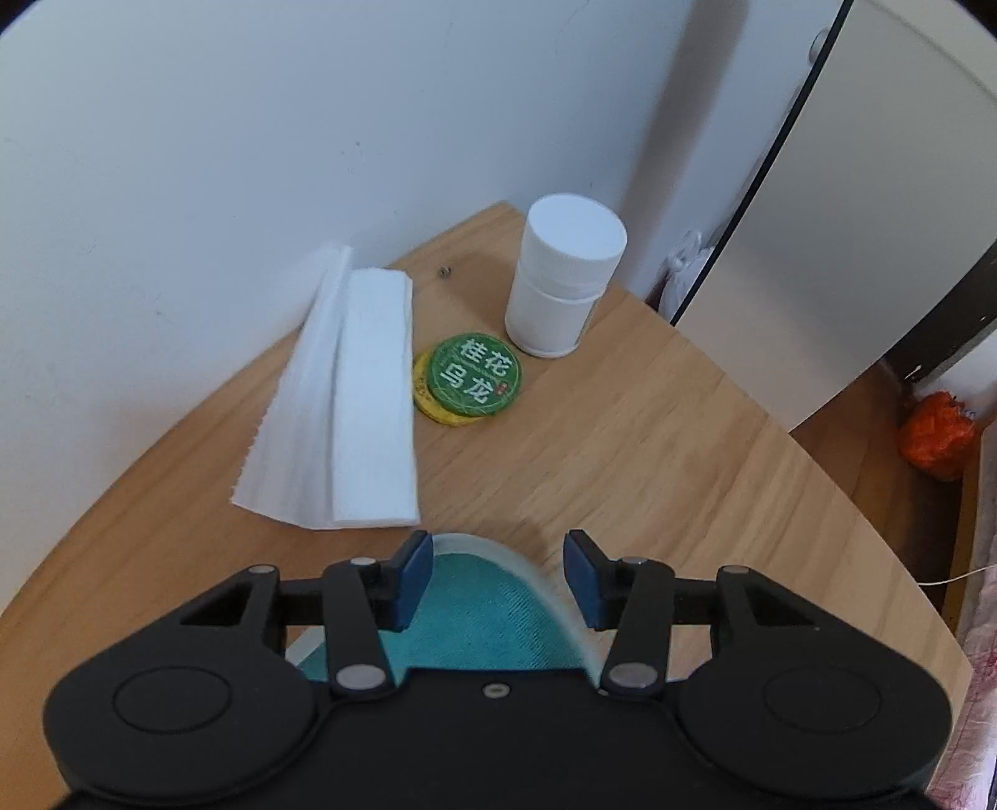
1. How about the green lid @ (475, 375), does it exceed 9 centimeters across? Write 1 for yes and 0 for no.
0
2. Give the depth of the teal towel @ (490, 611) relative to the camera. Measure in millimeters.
Its depth is about 163 millimeters.
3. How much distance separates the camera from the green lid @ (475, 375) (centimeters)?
About 19.1 centimeters from the camera.
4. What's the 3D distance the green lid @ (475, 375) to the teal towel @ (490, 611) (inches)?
The distance is about 3.7 inches.
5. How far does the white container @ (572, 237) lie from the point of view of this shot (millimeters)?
The depth is 156 millimeters.
